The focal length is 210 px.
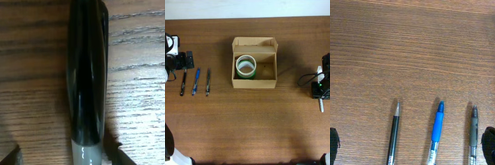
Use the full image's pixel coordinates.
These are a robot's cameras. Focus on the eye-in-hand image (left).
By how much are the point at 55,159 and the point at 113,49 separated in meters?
0.057

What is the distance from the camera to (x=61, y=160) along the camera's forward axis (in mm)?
98

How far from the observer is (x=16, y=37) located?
70 millimetres

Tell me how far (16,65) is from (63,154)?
0.047m

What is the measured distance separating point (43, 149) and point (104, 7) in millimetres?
65

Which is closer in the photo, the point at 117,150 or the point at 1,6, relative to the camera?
the point at 1,6

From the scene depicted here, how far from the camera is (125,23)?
0.072m

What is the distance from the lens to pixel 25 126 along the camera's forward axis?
88 millimetres

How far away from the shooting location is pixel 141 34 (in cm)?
7.4

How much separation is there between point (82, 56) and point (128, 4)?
0.074 feet

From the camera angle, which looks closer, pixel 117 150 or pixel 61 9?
pixel 61 9

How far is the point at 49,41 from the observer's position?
0.237 ft

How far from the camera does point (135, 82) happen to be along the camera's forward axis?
82 mm

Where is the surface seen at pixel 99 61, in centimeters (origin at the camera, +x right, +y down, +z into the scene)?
(0.5, -0.7, 6.8)

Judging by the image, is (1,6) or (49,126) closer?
(1,6)

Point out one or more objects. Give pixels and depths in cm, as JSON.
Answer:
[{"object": "glossy black plastic marker", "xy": [87, 75], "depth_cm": 6.8}]

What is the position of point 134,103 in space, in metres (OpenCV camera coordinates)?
(0.020, 0.009, 0.087)

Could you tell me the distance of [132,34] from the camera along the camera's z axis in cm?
7.4
